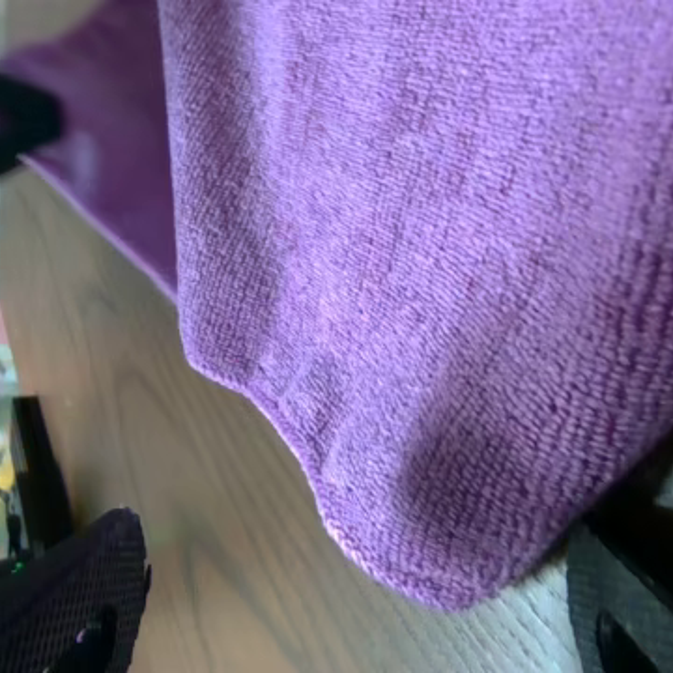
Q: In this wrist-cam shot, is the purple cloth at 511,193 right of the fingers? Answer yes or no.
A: Yes.
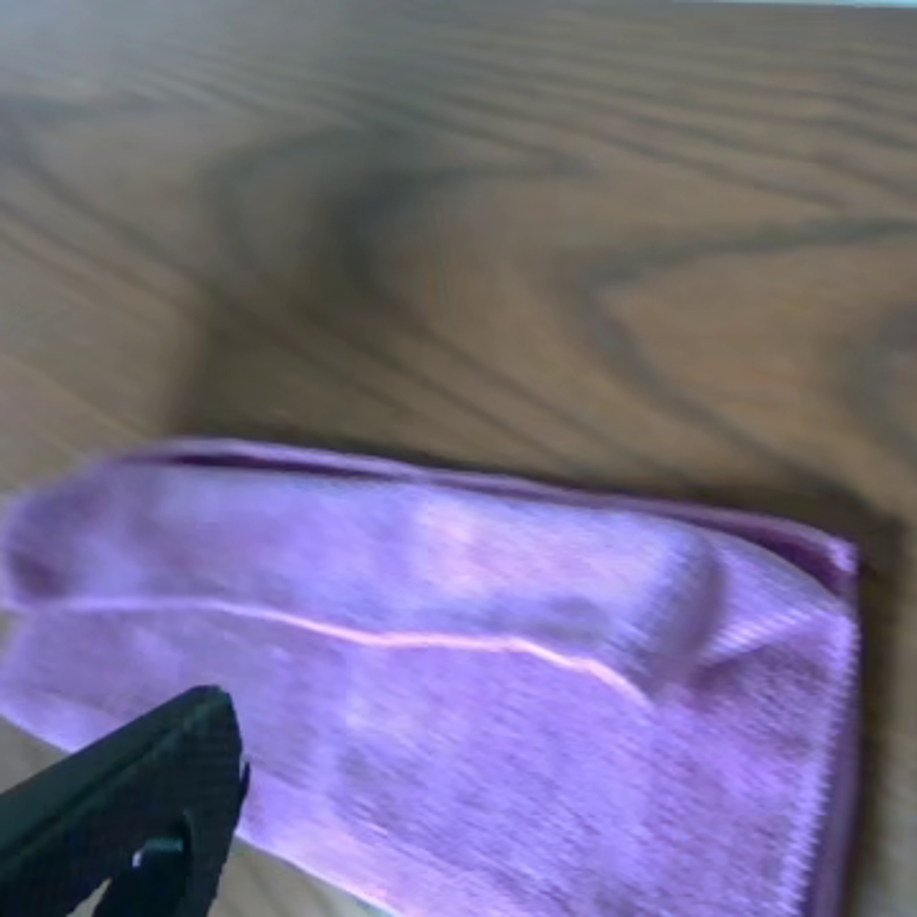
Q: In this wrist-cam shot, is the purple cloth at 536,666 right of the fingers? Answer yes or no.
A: No.
